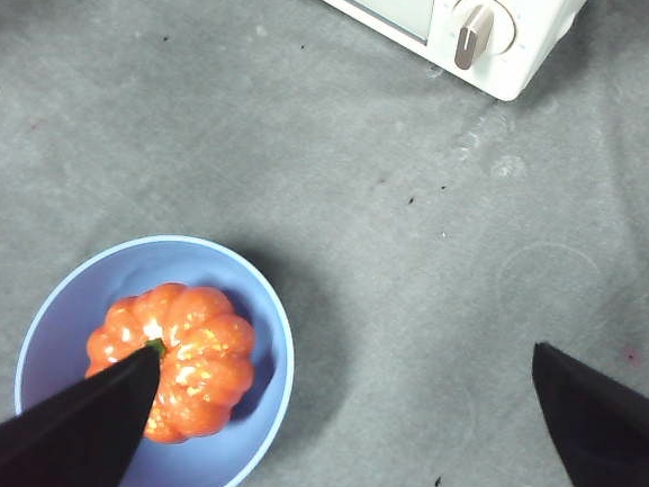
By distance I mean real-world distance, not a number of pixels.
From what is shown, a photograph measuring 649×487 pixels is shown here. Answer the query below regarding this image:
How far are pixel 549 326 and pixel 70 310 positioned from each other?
0.871 ft

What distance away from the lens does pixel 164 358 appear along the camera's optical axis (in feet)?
0.817

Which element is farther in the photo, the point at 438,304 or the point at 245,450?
the point at 438,304

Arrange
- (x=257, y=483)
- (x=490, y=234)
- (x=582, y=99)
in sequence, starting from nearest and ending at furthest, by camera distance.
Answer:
(x=257, y=483) < (x=490, y=234) < (x=582, y=99)

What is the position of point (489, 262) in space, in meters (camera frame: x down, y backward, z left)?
(0.012, -0.306, -0.101)

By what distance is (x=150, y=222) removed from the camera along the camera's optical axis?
32.9 cm

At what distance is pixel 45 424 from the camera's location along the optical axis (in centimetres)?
8.7

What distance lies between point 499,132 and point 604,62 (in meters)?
0.091

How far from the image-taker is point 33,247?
0.330m

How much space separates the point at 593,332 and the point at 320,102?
0.735ft

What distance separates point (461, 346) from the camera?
0.294 metres

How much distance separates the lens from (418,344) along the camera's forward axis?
296mm

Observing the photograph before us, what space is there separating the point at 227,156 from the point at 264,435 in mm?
180

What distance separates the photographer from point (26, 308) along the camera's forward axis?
1.046 feet

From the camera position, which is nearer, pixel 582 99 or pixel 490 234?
pixel 490 234

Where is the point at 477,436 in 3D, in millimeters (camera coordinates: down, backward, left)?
(107, -280, -85)

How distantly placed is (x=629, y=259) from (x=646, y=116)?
101 millimetres

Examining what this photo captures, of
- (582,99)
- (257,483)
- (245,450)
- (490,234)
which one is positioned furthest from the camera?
(582,99)

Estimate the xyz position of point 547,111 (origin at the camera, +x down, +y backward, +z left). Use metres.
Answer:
(-0.088, -0.332, -0.148)

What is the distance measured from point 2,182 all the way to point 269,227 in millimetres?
180

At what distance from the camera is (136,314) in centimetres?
25.6

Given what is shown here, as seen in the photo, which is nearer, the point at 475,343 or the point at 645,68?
the point at 475,343

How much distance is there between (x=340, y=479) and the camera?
0.916 ft
